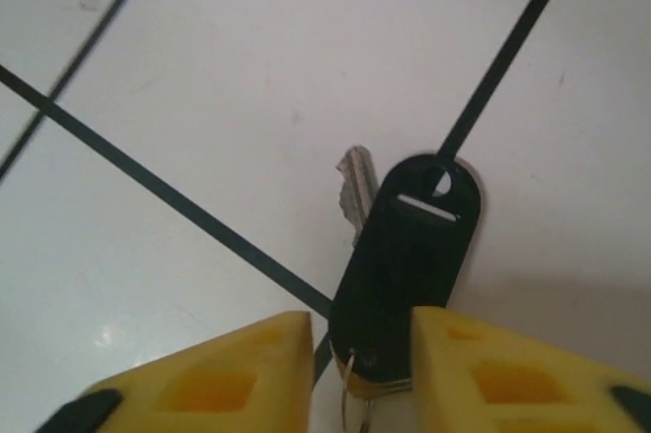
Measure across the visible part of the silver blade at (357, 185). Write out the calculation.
Physical size ≈ 1.9 cm
Edges: (354, 145), (362, 229)
Size in pixels = sqrt((362 - 354)^2 + (229 - 145)^2) = 84 px
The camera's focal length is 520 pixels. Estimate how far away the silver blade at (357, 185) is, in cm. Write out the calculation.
Distance from the camera = focal length * physical size / size in pixels = 520 * 1.9 / 84 = 11.8 cm
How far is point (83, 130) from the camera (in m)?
0.137
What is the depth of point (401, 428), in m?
0.105
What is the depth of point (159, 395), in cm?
6.5
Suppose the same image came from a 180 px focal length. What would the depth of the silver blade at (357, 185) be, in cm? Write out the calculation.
Distance from the camera = focal length * physical size / size in pixels = 180 * 1.9 / 84 = 4.1 cm
